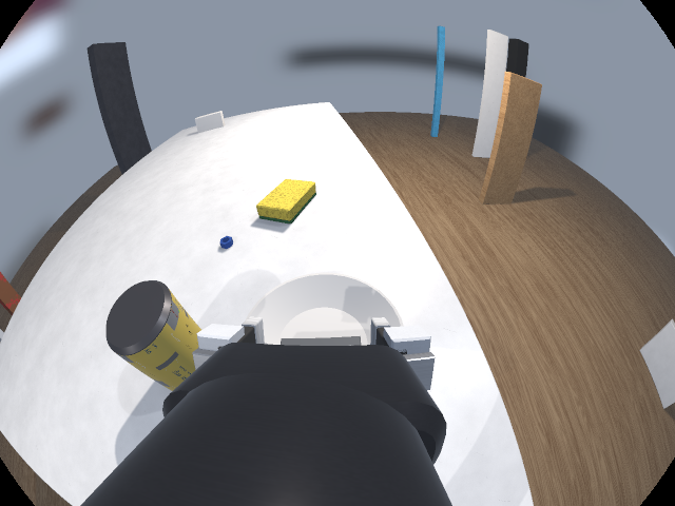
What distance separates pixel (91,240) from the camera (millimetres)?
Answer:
421 mm
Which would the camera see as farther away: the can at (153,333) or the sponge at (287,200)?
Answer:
the sponge
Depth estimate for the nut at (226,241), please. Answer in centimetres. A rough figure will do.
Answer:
37 cm
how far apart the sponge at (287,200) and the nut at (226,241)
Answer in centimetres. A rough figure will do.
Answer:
12 cm
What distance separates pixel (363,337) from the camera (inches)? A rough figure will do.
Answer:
10 in
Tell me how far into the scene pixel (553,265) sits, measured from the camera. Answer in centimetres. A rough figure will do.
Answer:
108 cm
